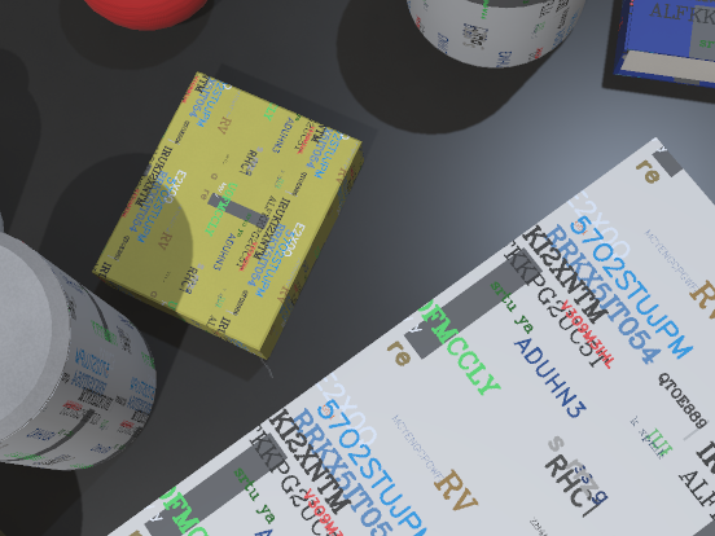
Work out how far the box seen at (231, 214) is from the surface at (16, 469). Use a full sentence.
The direct distance between the box seen at (231, 214) and the surface at (16, 469) works out to 130 millimetres.
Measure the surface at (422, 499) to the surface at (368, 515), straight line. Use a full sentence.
A string stretched from the surface at (422, 499) to the surface at (368, 515) would measure 21 millimetres.
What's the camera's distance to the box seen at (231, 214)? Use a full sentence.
The box seen at (231, 214) lies at roughly 417 millimetres from the camera.
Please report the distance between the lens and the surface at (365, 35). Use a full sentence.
The surface at (365, 35) lies at roughly 460 millimetres from the camera.
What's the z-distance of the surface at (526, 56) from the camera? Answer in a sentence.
The distance from the camera to the surface at (526, 56) comes out to 442 millimetres.
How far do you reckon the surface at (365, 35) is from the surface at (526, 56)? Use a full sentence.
The surface at (526, 56) lies at a distance from the surface at (365, 35) of about 67 millimetres.
